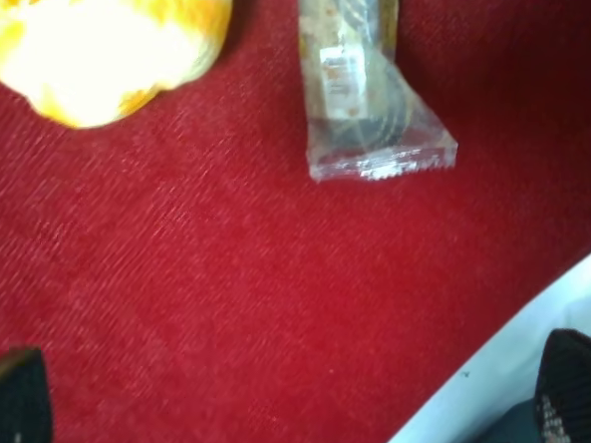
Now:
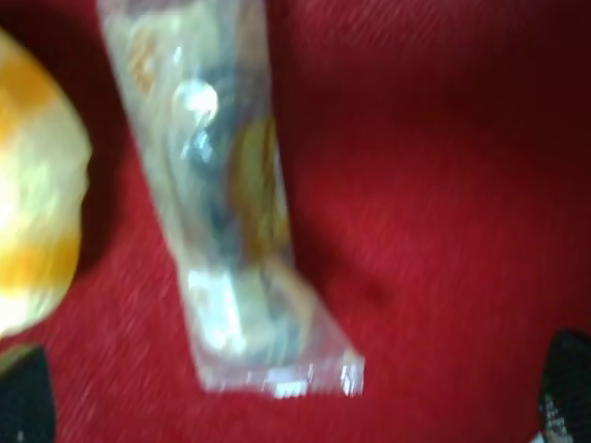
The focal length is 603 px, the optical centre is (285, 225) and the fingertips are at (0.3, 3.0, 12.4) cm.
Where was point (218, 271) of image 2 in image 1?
[355, 37]
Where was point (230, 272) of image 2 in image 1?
[364, 39]
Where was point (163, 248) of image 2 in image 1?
[284, 47]
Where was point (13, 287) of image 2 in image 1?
[194, 28]
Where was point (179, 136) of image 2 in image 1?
out of view
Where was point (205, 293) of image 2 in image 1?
[336, 65]
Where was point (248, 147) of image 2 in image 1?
out of view
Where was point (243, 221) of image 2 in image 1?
[377, 0]
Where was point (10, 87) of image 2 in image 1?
out of view
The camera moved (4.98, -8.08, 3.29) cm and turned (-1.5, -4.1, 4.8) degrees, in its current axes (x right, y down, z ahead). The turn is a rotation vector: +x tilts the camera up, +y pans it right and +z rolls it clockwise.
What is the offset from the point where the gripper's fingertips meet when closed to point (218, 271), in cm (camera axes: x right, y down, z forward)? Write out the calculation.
Match in image 1: (355, 37)
Lens distortion: small
Without the rotation = (355, 37) rotated by (1.5, 4.1, -4.8) degrees = (383, 10)
Shift in y = 10 - 271 = -261 px
Pixels from centre = 10 - 225 = -215 px
Depth = (focal length × move down - pixels from centre × move ahead) / shift = (603 × (-8.08) - (-215) × 3.29) / (-261) = (-4872.24 - (-707.35)) / (-261) = -4164.89 / (-261) = 16.0 cm
Right of the camera = (x - centre x) × depth / focal length = (218 - 285) × 16.0 / 603 = -1.8 cm
Down from the camera = (y - centre y) × depth / focal length = (271 - 225) × 16.0 / 603 = 1.2 cm
From the fingertips = (right, down, depth) - fingertips = (-1.8, 1.2, 16.0) - (0.3, 3.0, 12.4) = (-2.1, -1.8, 3.6) cm
Between the fingers? no
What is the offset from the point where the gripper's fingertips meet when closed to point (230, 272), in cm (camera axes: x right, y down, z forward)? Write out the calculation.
Match in image 1: (364, 39)
Lens distortion: small
Without the rotation = (364, 39) rotated by (1.5, 4.1, -4.8) degrees = (392, 11)
Shift in y = 11 - 272 = -261 px
Pixels from centre = 11 - 225 = -214 px
Depth = (focal length × move down - pixels from centre × move ahead) / shift = (603 × (-8.08) - (-214) × 3.29) / (-261) = (-4872.24 - (-704.06)) / (-261) = -4168.18 / (-261) = 16.0 cm
Right of the camera = (x - centre x) × depth / focal length = (230 - 285) × 16.0 / 603 = -1.5 cm
Down from the camera = (y - centre y) × depth / focal length = (272 - 225) × 16.0 / 603 = 1.2 cm
From the fingertips = (right, down, depth) - fingertips = (-1.5, 1.2, 16.0) - (0.3, 3.0, 12.4) = (-1.8, -1.8, 3.6) cm
Between the fingers? no
